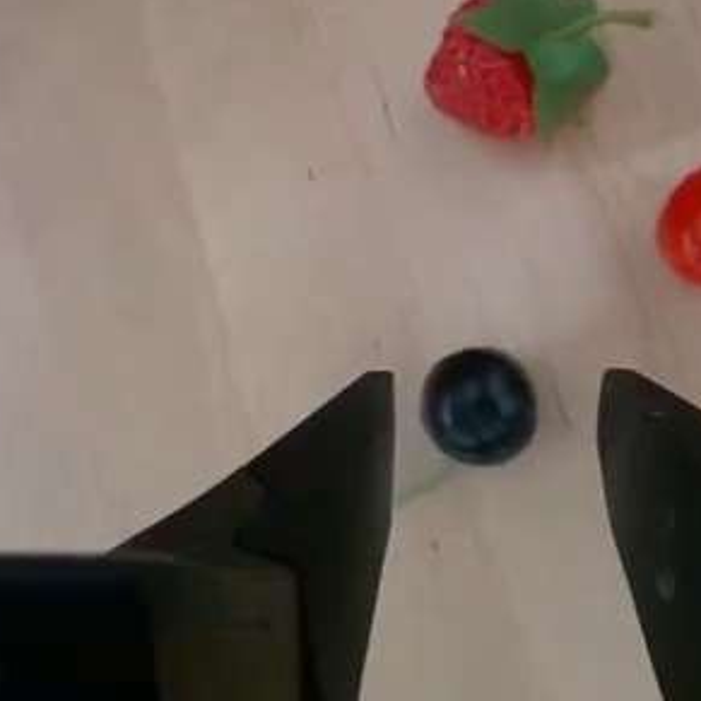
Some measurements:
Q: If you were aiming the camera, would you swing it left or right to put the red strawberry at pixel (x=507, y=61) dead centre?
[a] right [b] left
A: [a]
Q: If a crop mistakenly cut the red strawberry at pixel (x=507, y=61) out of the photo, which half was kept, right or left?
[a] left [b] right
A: [a]
